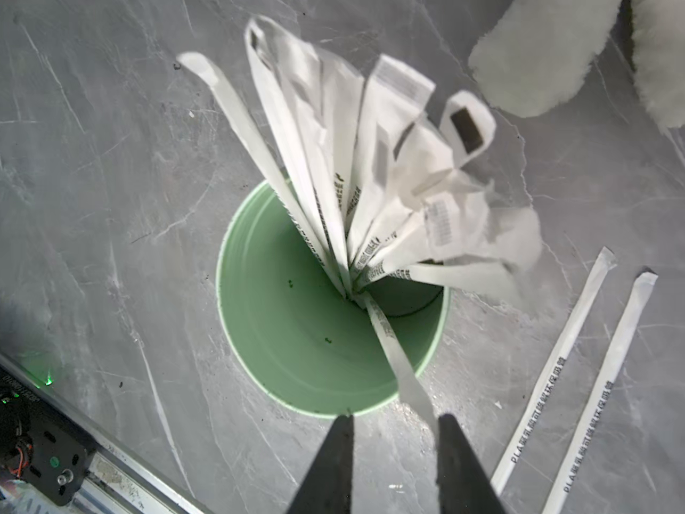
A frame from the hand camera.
Along where the gripper points, the separation between its tips and the straws seen at (326, 141) is 3.7 cm.
Relative to the gripper, the straws seen at (326, 141) is on the left.
The TCP, moving up or down in the tool frame to center on the straws seen at (326, 141), needs to go 6.4 cm up.
